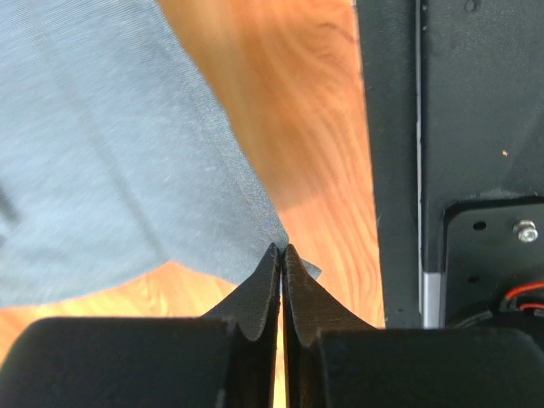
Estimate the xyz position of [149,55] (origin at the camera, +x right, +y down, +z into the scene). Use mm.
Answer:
(-54, -65, 164)

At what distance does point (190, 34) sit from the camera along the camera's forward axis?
158 mm

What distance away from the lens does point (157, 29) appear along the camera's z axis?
0.157 metres

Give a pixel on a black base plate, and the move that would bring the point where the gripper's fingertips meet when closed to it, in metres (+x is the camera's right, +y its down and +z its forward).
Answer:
[512,102], offset (0.098, -0.063, 0.002)

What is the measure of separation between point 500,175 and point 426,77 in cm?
6.2

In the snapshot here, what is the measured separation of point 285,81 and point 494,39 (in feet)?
0.276

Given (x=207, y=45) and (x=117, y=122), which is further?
(x=117, y=122)

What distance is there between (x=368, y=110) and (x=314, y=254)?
9.5cm

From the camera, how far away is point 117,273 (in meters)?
0.253

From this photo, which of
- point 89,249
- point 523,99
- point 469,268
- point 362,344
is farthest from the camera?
point 89,249

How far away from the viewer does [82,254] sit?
245 mm

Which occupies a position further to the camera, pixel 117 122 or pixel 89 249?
pixel 89 249

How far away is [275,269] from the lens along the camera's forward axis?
4.47 inches

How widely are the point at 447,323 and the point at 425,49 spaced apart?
16.9 cm

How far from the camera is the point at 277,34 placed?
0.153 metres

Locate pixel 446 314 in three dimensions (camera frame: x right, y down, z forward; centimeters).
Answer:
(11.0, 7.0, 22.6)

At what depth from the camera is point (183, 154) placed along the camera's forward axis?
192 millimetres

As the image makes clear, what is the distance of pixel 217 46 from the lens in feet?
0.522
